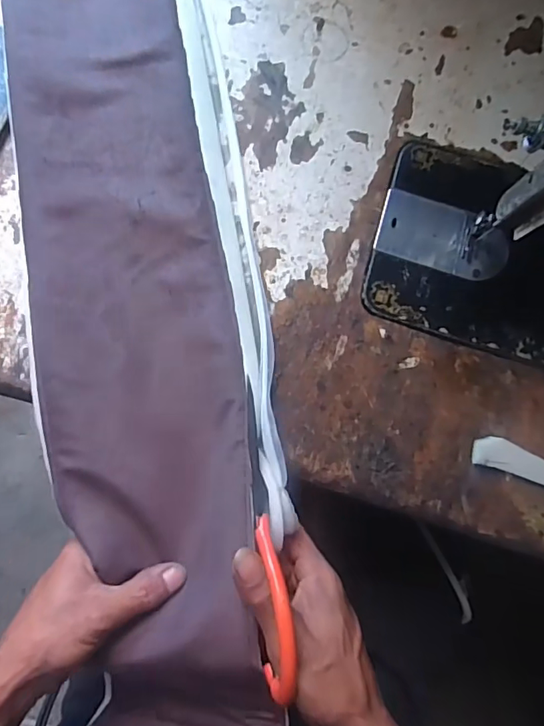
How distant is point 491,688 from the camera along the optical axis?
1146mm

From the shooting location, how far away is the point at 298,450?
1.294ft

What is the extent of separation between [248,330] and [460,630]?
110.5cm

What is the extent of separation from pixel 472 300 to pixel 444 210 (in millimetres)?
87

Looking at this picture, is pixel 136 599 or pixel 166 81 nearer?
pixel 136 599

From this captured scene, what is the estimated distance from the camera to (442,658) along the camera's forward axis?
1172 millimetres

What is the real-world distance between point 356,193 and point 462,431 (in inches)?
8.95

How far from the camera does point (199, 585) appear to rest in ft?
1.14

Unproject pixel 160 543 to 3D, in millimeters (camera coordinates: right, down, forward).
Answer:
(-85, 134, 365)

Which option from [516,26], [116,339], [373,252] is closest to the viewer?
[116,339]

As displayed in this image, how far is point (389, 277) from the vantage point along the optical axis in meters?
0.43

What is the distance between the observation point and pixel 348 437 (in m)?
0.40

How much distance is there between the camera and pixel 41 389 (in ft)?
1.19

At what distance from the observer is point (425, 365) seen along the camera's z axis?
42.1 cm

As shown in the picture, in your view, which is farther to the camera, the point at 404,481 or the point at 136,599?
the point at 404,481

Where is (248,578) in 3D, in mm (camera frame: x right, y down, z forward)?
(-16, 130, 301)

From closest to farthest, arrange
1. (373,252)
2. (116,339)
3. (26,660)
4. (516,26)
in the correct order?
(26,660) → (116,339) → (373,252) → (516,26)

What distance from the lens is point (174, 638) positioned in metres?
0.34

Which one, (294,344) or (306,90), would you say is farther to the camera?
(306,90)

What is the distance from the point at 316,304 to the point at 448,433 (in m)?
0.15

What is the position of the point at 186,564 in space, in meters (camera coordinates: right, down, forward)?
(-0.065, 0.149, 0.363)

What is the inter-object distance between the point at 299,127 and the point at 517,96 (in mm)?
215

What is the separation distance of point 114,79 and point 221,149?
0.11m
